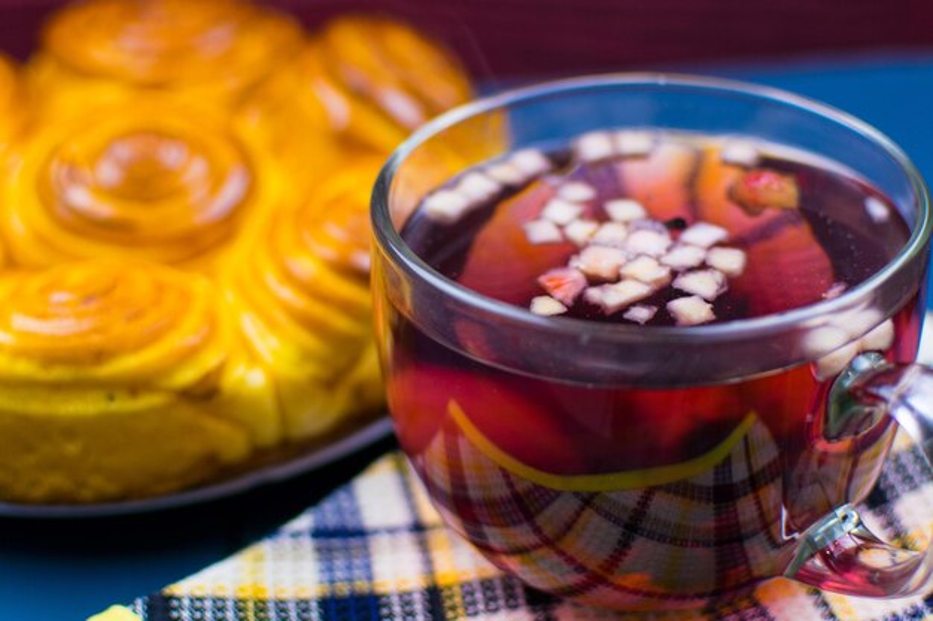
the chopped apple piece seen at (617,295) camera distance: 32.3cm
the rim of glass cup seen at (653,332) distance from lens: 29.8cm
